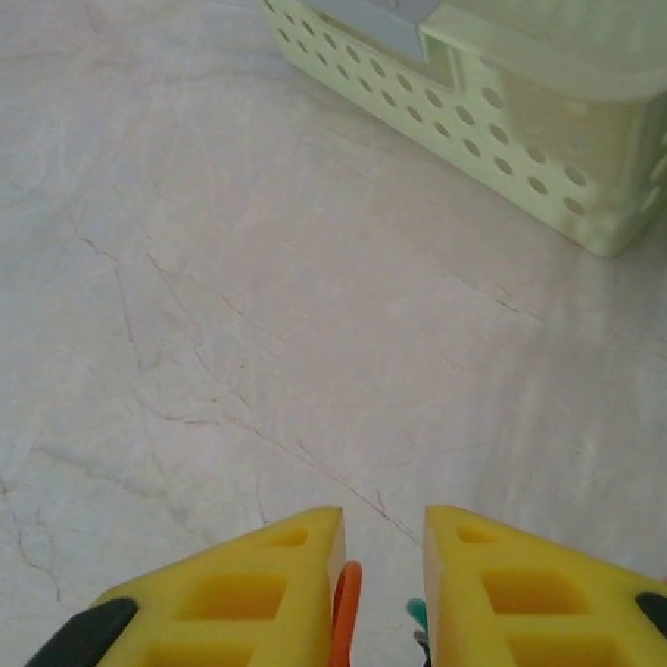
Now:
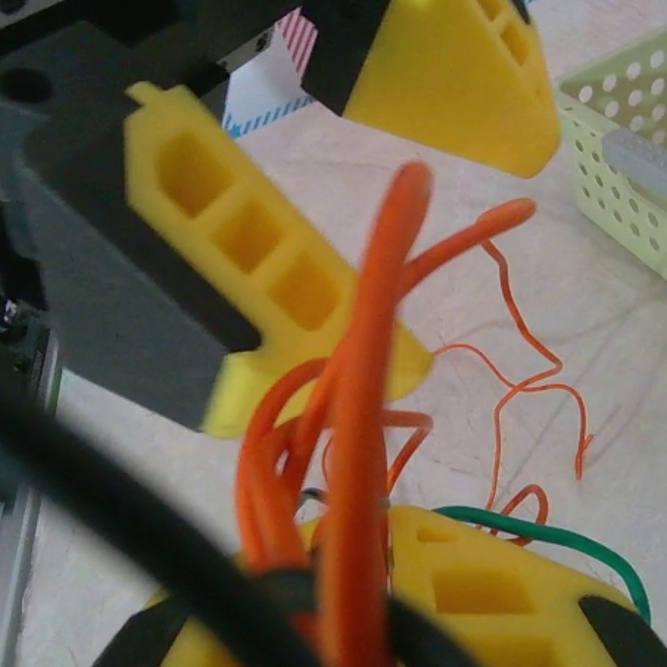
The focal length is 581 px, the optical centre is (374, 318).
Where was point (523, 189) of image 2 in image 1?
[222, 48]
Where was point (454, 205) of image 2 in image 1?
[146, 87]
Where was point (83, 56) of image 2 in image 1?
moved
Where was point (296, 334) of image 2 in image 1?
moved
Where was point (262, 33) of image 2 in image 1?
moved
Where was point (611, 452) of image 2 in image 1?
[361, 350]
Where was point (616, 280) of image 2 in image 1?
[340, 139]
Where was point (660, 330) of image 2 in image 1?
[394, 188]
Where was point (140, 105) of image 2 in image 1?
moved
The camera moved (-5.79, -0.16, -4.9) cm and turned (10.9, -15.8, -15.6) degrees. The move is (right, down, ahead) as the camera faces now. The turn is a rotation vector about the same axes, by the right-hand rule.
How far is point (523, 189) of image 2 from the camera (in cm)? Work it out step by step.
Match in image 1: (222, 48)
Lens distortion: small
Corrected for the turn = (222, 48) rotated by (-10.9, 15.8, 15.6) degrees = (446, 169)
Disparity in x = 446 - 523 = -77 px
Pixels from centre = 446 - 374 = 72 px
Depth = (focal length × move right - pixels from centre × move ahead) / disparity = (581 × (-5.79) - 72 × (-4.9)) / (-77) = (-3363.99 - (-352.8)) / (-77) = -3011.19 / (-77) = 39.1 cm
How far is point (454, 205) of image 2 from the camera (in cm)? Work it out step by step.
Match in image 1: (146, 87)
Lens distortion: small
Corrected for the turn = (146, 87) rotated by (-10.9, 15.8, 15.6) degrees = (371, 189)
Disparity in x = 371 - 454 = -83 px
Pixels from centre = 371 - 374 = -3 px
Depth = (focal length × move right - pixels from centre × move ahead) / disparity = (581 × (-5.79) - (-3) × (-4.9)) / (-83) = (-3363.99 - 14.7) / (-83) = -3378.69 / (-83) = 40.7 cm
